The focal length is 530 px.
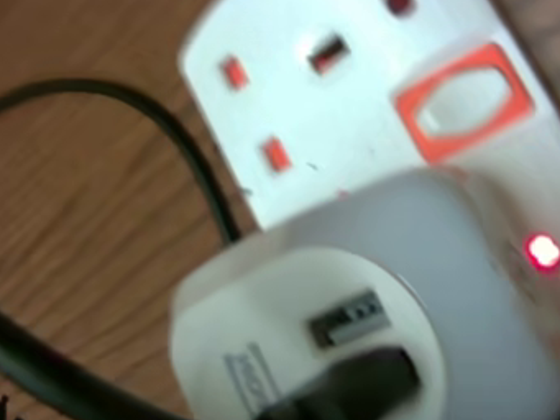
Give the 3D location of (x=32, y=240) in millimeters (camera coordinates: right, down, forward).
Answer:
(-104, 13, 220)

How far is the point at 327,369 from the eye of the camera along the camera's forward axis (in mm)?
75

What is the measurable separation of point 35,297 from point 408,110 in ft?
0.60

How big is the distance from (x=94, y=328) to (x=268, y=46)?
0.450 feet

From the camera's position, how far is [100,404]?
5.0cm

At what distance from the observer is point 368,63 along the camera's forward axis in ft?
0.36

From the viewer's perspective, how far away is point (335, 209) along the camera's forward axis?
0.09 m

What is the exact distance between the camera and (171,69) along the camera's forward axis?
170 mm

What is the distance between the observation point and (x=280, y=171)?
4.83 inches

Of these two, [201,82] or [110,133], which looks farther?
[110,133]

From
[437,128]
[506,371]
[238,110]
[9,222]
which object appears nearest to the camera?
[506,371]

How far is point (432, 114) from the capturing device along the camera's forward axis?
10.4 cm

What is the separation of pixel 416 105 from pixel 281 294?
4.7 cm

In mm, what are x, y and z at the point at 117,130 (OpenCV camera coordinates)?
(-57, -28, 185)

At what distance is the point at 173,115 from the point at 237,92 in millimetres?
51

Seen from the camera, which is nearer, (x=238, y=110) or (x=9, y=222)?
(x=238, y=110)

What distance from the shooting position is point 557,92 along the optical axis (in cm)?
11.5

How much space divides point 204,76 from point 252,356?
0.07 metres

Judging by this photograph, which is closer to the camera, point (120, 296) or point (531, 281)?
point (531, 281)

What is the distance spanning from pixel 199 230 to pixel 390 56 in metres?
0.09

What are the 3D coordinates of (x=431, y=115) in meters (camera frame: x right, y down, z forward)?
(0.029, -0.018, 0.104)

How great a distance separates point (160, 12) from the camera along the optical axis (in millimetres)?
170

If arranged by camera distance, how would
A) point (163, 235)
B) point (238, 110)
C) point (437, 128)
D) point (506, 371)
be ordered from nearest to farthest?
point (506, 371) < point (437, 128) < point (238, 110) < point (163, 235)
